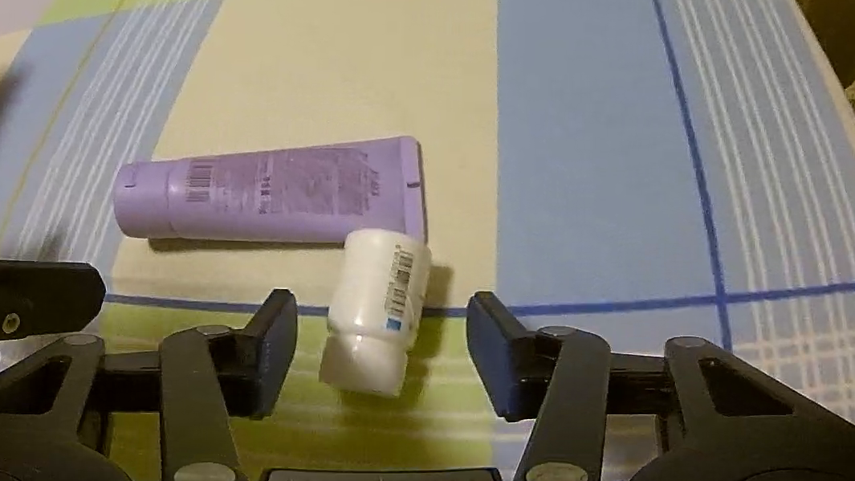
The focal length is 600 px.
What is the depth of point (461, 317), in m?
0.18
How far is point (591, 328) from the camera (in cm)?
17.4
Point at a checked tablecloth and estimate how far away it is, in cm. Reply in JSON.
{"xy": [583, 54], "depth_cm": 24.0}
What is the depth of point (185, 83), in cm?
27.4
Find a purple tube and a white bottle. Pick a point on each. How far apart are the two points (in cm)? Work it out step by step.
Purple tube: pixel (268, 190), depth ~ 20.3 cm
White bottle: pixel (376, 312), depth ~ 16.7 cm
Difference in the image plane ~ 5.0 cm
Depth difference = 20.3 - 16.7 = 3.6 cm
Distance = sqrt(difference in the image plane**2 + depth difference**2) = sqrt(5.0**2 + 3.6**2) = 6.2 cm
